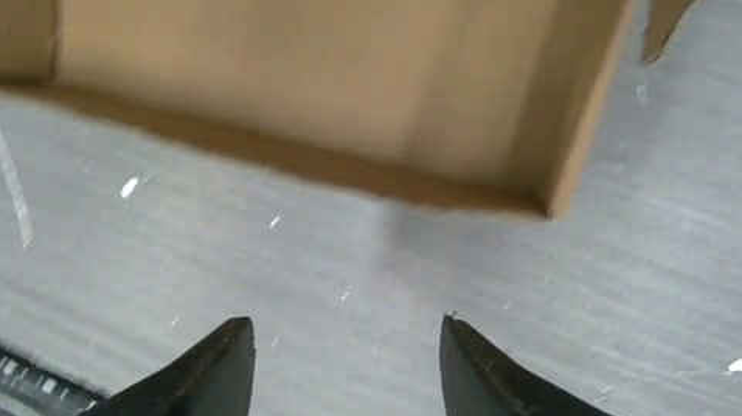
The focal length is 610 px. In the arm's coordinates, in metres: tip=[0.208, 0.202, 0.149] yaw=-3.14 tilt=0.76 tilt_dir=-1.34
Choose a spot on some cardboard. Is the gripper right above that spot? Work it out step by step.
Cardboard: at (395, 36)
Going straight down, the gripper lands at: (409, 252)
Gap right in the picture ≈ -0.007 m
Gap up in the picture ≈ 0.096 m
Picture right, in the arm's axes = (cos(yaw), sin(yaw)) = (cos(-3.14), sin(-3.14)) = (-1.000, -0.002)
Picture up, in the arm's axes = (-sin(yaw), cos(yaw)) = (0.002, -1.000)
Move = gap right * picture right + gap up * picture up = -0.007 * (-1.000, -0.002) + 0.096 * (0.002, -1.000) = (0.007, -0.096) m
Target = tip + move = (0.208, 0.202) + (0.007, -0.096) = (0.215, 0.106) m
Distance to move = sqrt(0.007^2 + (-0.096)^2) = 0.096 m
Lined up (within 0.02 m)? 0.096 >= 0.02, so no
